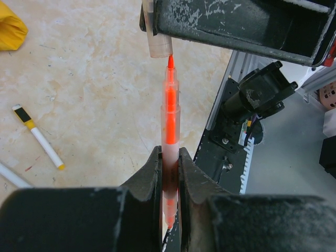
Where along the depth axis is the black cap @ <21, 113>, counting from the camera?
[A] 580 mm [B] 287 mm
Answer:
B
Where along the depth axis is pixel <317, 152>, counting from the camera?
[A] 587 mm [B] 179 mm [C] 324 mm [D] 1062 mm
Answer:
A
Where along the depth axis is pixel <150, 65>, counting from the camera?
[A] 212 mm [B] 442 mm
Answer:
B
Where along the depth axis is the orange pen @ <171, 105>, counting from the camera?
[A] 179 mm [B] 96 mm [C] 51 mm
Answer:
B
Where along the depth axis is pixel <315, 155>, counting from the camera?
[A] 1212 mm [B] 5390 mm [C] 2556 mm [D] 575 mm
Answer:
D
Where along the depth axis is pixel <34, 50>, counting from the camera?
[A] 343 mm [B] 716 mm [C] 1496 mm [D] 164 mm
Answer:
A
